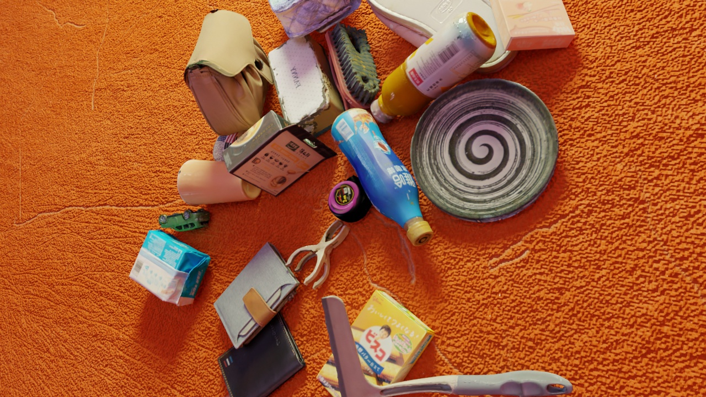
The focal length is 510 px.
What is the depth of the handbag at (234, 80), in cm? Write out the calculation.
Edge pixels: (227, 10), (227, 135)
Real size: about 20.2 cm
Size in the image = 135 - 10 = 125 px
Depth = focal length * real size / size in the image = 510 * 20.2 / 125 = 82.4 cm
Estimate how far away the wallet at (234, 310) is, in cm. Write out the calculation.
Edge pixels: (285, 262), (224, 329)
Real size: about 13.1 cm
Size in the image = sqrt((285 - 224)^2 + (329 - 262)^2) = 91 px
Depth = focal length * real size / size in the image = 510 * 13.1 / 91 = 73.4 cm
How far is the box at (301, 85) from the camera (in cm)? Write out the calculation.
Edge pixels: (287, 39), (320, 134)
Real size: about 16.1 cm
Size in the image = sqrt((320 - 287)^2 + (134 - 39)^2) = 101 px
Depth = focal length * real size / size in the image = 510 * 16.1 / 101 = 81.3 cm
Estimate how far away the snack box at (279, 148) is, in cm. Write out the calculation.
Edge pixels: (223, 157), (335, 153)
Real size: about 16.7 cm
Size in the image = sqrt((335 - 223)^2 + (157 - 153)^2) = 112 px
Depth = focal length * real size / size in the image = 510 * 16.7 / 112 = 76.0 cm
